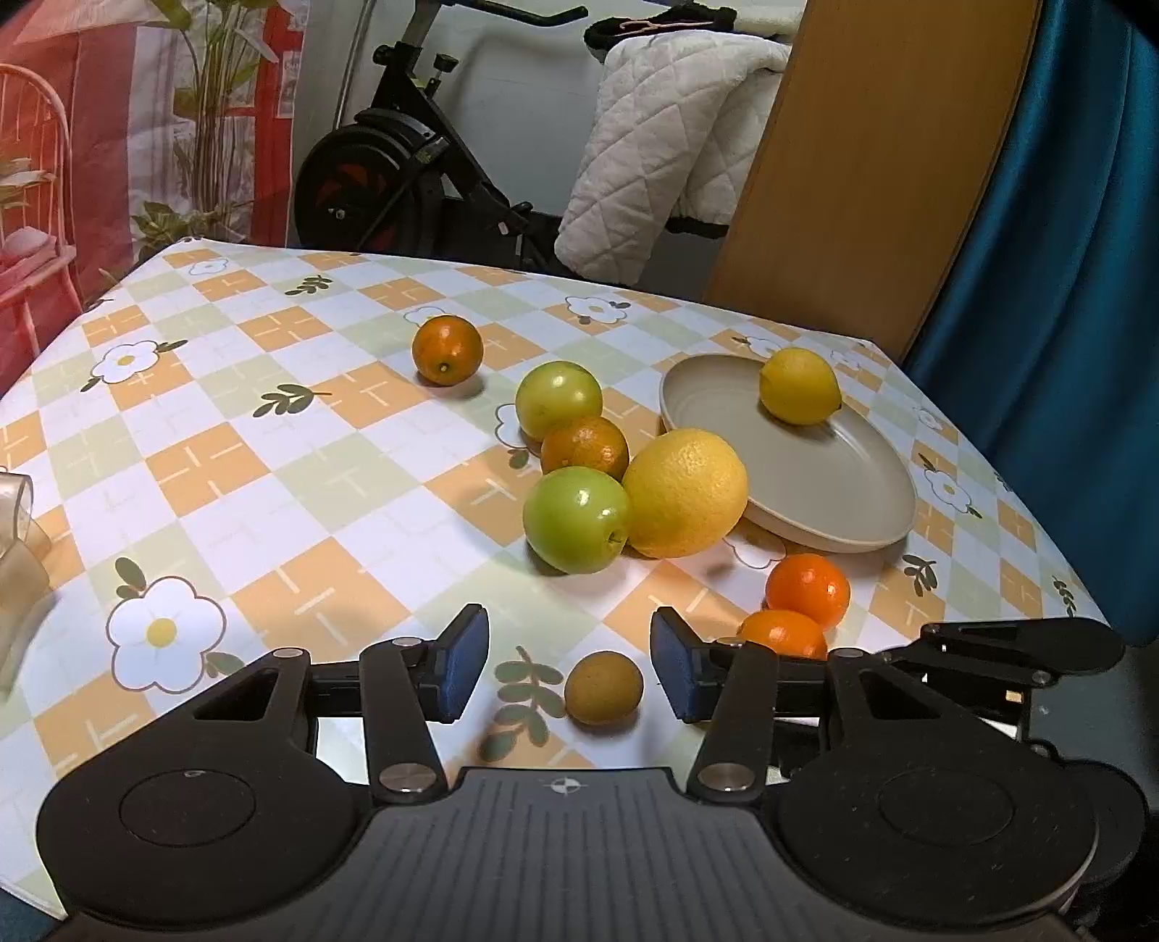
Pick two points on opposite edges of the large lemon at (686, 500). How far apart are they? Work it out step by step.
Actual size ≈ 5.7 cm
Opposite edges: (678, 430), (693, 554)
Size in pixels = √((693 − 678)² + (554 − 430)²) = 125 px
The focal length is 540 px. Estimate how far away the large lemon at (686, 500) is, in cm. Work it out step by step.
Depth = focal length × actual size ÷ size in pixels = 540 × 5.7 ÷ 125 = 24.6 cm
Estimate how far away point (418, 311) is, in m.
0.395
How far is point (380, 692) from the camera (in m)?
0.085
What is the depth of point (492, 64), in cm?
107.8
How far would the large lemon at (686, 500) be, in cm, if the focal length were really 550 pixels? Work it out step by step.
Depth = focal length × actual size ÷ size in pixels = 550 × 5.7 ÷ 125 = 25.1 cm
